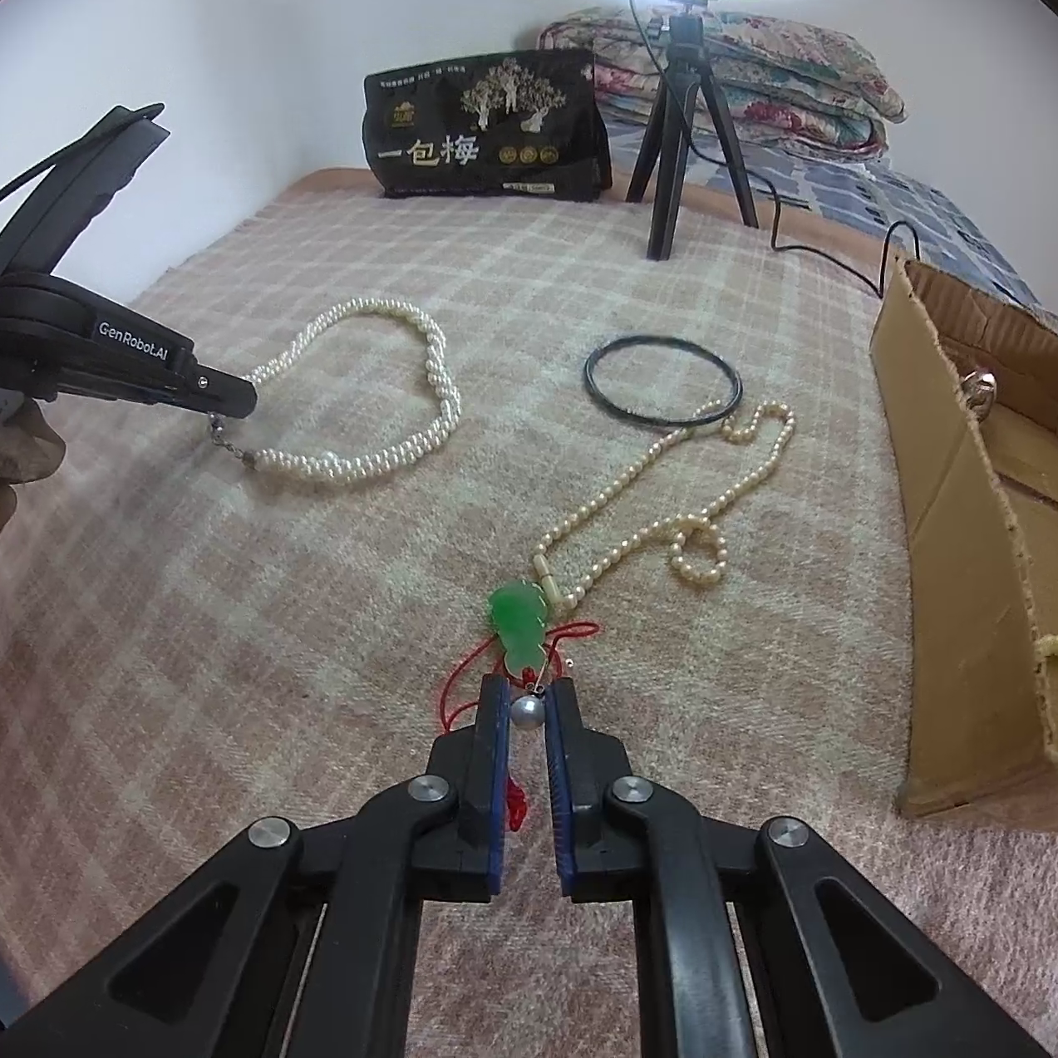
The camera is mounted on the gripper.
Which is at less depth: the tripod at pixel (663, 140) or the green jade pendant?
green jade pendant
